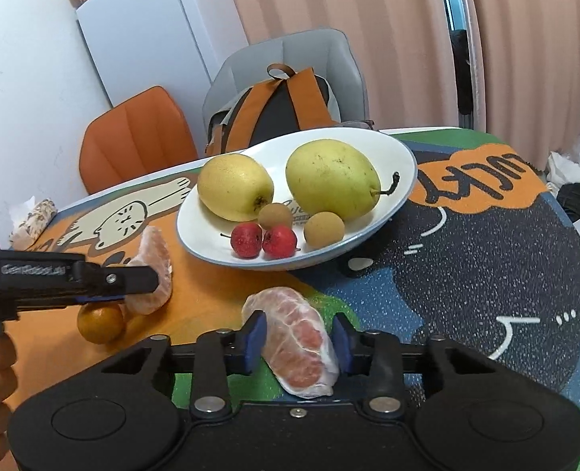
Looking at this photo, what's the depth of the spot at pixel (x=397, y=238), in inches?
8.4 inches
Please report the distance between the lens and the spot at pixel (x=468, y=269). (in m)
0.171 meters
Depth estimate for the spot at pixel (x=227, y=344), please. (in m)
0.096 meters
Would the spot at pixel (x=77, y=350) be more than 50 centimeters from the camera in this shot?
nope
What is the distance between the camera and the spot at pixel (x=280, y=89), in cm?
66.1 centimeters
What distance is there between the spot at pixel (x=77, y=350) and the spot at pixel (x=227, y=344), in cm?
22.4 centimeters
